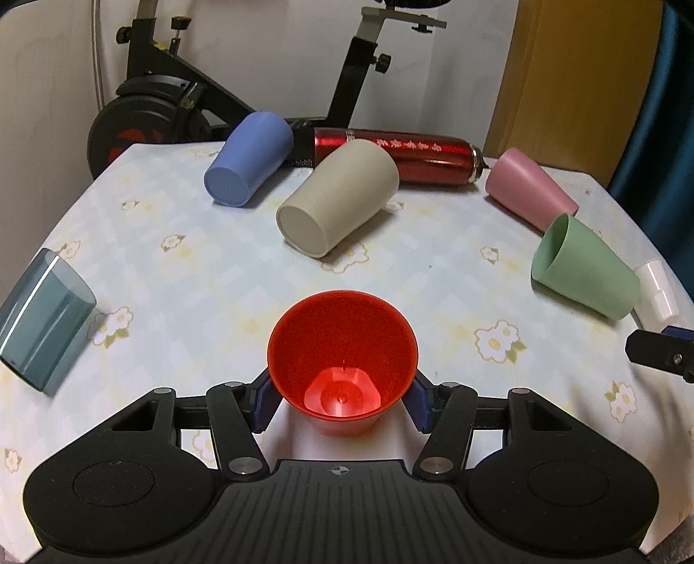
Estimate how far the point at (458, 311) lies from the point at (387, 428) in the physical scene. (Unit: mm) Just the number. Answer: 110
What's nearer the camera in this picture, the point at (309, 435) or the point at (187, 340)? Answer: point at (309, 435)
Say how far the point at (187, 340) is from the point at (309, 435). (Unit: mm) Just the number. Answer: 105
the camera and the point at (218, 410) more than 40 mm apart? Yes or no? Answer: yes
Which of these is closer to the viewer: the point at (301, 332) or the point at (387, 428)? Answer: point at (301, 332)
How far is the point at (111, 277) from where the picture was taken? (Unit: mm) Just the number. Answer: 233
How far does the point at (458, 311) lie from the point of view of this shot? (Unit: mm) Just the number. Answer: 237
